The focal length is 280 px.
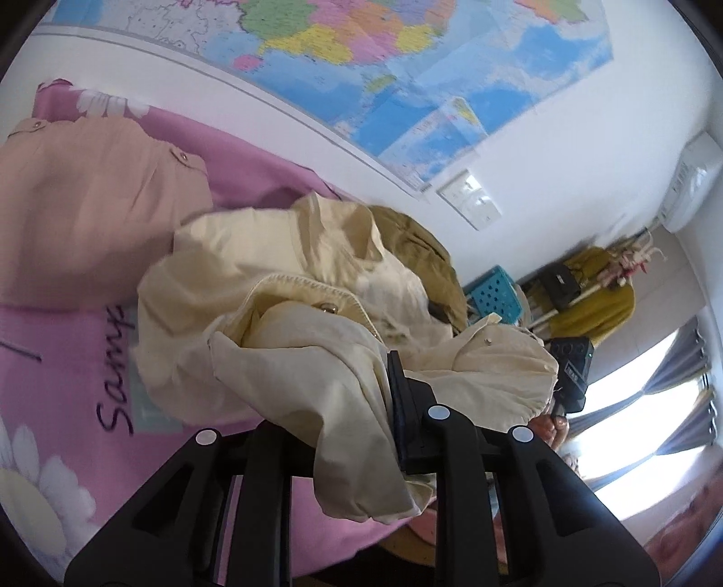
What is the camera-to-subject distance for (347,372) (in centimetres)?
8.3

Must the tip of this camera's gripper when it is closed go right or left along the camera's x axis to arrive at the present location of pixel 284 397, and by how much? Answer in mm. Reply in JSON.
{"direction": "left", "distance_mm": 22}

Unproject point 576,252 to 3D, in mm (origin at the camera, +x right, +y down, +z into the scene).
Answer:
(1085, -212, 1099)

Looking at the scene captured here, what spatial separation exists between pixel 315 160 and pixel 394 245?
0.20 metres

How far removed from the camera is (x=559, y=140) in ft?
1.46

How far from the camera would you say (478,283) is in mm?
1039

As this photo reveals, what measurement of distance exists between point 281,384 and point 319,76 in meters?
0.36

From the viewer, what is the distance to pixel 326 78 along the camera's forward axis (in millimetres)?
275

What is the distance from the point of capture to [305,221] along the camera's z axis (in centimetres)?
34.3

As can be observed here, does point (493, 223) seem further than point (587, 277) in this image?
No

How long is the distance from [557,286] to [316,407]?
132.9cm

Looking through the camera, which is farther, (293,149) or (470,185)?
(470,185)

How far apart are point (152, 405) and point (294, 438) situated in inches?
7.91

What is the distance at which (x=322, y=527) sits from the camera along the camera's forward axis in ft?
0.73

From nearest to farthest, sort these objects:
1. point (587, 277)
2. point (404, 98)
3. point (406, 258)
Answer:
point (404, 98) → point (406, 258) → point (587, 277)

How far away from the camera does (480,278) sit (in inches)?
40.28

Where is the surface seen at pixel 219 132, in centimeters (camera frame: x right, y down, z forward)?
(-19.5, -22.1, 29.7)

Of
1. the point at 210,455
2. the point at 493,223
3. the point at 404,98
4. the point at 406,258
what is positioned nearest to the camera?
the point at 210,455

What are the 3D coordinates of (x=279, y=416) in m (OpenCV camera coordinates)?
(-0.024, 0.035, 0.072)

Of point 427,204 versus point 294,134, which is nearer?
point 294,134

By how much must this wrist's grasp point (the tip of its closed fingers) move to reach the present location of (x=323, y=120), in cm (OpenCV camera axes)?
(-5.5, -27.7, 20.4)

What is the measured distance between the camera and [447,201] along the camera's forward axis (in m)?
0.57

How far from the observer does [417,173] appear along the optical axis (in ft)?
1.56

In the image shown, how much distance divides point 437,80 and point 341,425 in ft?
1.41

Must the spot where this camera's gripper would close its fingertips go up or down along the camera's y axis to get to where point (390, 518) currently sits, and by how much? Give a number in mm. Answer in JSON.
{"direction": "down", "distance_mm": 33}

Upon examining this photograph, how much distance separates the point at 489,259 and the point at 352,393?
37.10 inches

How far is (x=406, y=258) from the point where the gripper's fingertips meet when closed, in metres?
0.40
